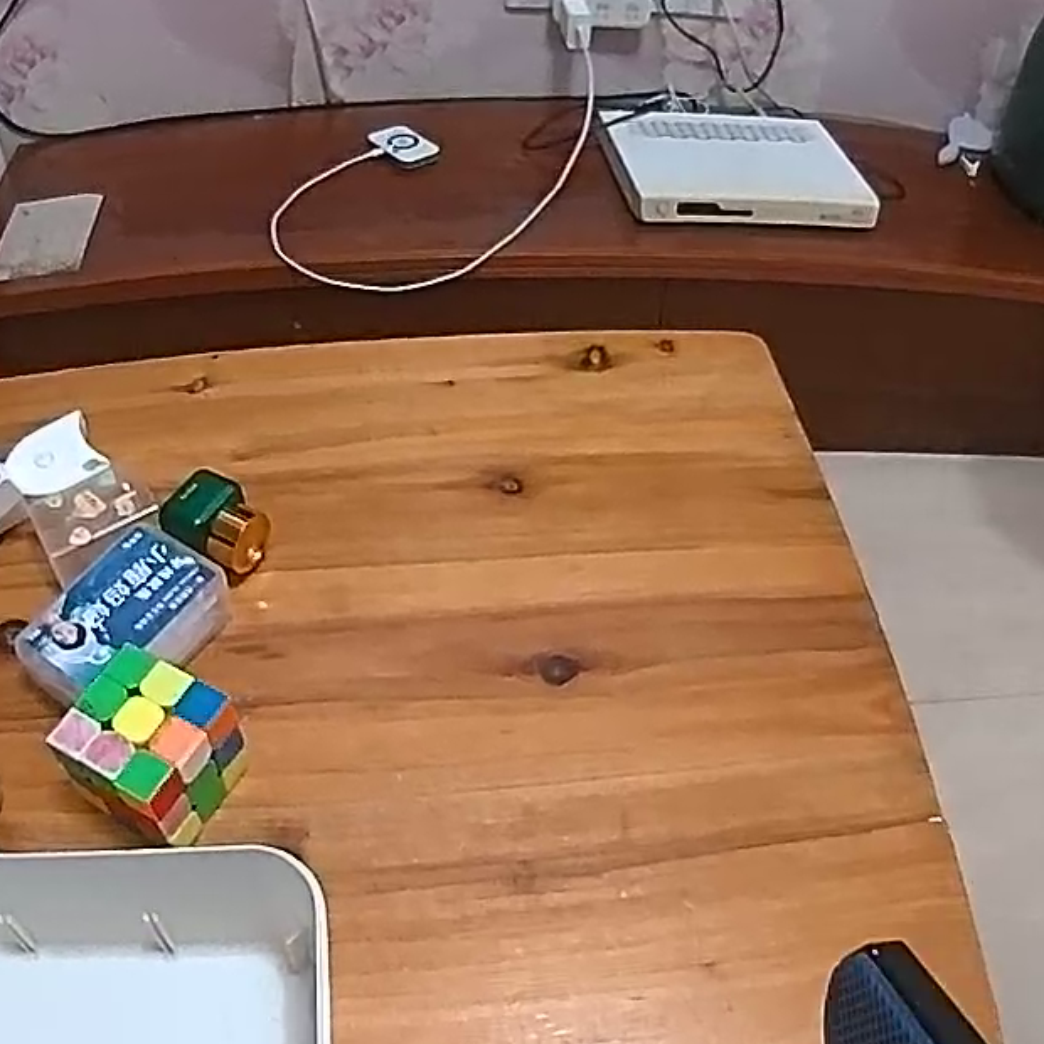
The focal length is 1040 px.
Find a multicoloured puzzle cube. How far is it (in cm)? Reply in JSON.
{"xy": [150, 740], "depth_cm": 38.4}
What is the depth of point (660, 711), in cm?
44.4
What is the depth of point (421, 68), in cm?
126.9
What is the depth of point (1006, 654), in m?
1.196
